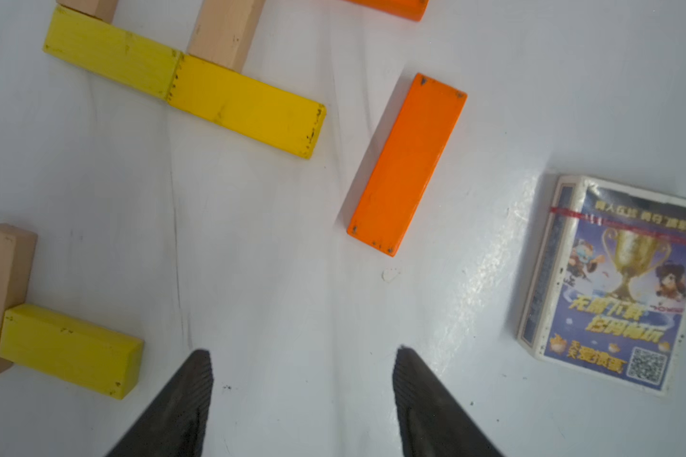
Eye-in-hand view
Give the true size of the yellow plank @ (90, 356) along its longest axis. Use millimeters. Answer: 91mm
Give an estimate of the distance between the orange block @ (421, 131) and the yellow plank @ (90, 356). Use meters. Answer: 0.230m
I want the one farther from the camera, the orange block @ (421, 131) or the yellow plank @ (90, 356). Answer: the yellow plank
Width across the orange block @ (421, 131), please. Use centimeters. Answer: 2.8cm
